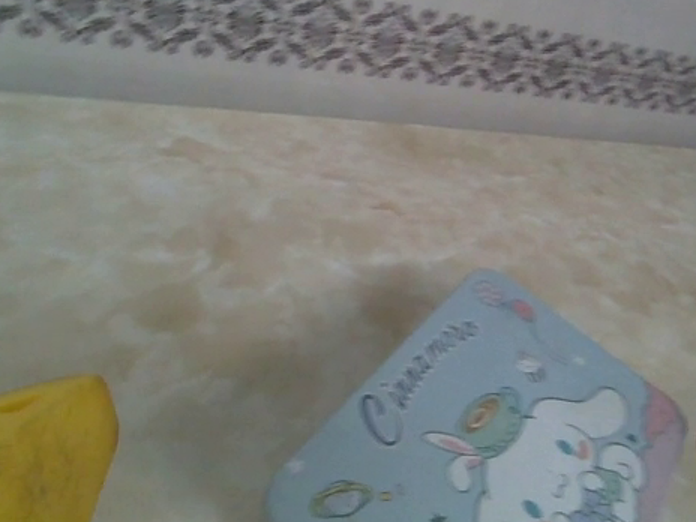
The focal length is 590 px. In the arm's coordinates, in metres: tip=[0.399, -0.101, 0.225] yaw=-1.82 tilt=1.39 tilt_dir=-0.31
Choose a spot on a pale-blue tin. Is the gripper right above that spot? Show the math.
Pale-blue tin: at (531, 462)
Going straight down, the gripper lands: below the image
Error right in the image ≈ 0.098 m
Error up in the image ≈ 0.074 m
Image right, in the arm's axes = (cos(yaw), sin(yaw)) = (cos(-1.82), sin(-1.82)) = (-0.247, -0.969)
Image up, in the arm's axes = (-sin(yaw), cos(yaw)) = (0.969, -0.247)
Move = error right × image right + error up × image up = 0.098 × (-0.247, -0.969) + 0.074 × (0.969, -0.247) = (0.047, -0.113) m
Target = tip + move = (0.399, -0.101) + (0.047, -0.113) = (0.446, -0.214) m
Distance to move = √(0.047² + (-0.113)²) = 0.122 m
Lined up (within 0.02 m)? 0.122 ≥ 0.02, so no
